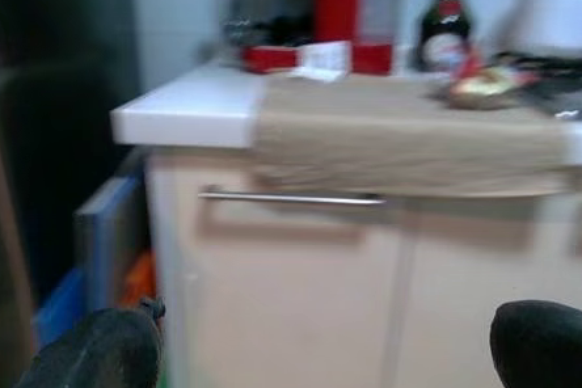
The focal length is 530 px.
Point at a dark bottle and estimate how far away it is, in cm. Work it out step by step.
Pixel: (446, 22)
Opposite edges: (430, 8), (469, 15)
Size in the image = √((469 − 430)² + (15 − 8)²) = 40 px
Actual size ≈ 6.8 cm
Depth = focal length × actual size ÷ size in the image = 530 × 6.8 ÷ 40 = 90.1 cm
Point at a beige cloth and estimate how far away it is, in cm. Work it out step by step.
Pixel: (358, 134)
Opposite edges: (257, 130), (565, 144)
Size in the image = √((565 − 257)² + (144 − 130)²) = 308 px
Actual size ≈ 32.3 cm
Depth = focal length × actual size ÷ size in the image = 530 × 32.3 ÷ 308 = 55.6 cm
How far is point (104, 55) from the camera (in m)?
0.880
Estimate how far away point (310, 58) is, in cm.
85.3
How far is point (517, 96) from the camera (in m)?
0.708
